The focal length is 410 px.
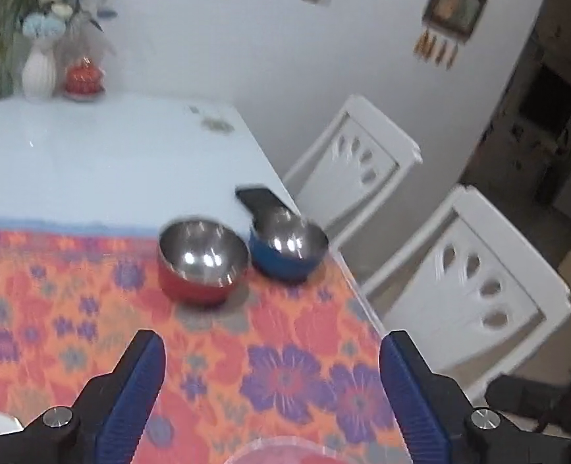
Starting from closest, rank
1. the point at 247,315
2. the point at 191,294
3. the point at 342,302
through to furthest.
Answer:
the point at 191,294, the point at 247,315, the point at 342,302

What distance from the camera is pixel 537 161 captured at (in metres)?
3.981

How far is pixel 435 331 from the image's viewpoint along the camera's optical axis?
76.0 cm

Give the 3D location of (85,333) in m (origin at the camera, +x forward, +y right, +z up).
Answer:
(0.410, -0.225, -0.115)

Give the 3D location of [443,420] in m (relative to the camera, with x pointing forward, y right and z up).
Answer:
(0.082, 0.037, -0.043)

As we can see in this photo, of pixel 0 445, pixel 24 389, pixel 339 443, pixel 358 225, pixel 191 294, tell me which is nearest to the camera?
pixel 0 445

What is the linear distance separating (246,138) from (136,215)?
46.6 centimetres

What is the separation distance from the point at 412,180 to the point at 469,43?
0.627m

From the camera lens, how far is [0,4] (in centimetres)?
66.3

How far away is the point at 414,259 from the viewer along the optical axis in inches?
34.11

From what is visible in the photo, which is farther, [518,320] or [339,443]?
[518,320]

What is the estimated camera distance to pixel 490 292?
0.718 metres

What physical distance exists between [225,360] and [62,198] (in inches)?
14.98

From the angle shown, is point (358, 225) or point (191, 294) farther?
point (358, 225)

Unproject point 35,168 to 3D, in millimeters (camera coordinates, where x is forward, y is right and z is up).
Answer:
(625, -450, 116)

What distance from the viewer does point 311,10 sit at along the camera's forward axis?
3.461 feet

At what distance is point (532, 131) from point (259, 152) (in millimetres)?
3966

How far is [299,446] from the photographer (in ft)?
1.080

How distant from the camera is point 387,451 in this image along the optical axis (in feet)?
1.347

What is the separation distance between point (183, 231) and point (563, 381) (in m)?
2.292

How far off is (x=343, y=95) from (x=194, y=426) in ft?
3.784

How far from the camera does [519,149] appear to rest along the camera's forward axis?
3.775 metres

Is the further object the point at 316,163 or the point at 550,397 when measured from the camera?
the point at 316,163
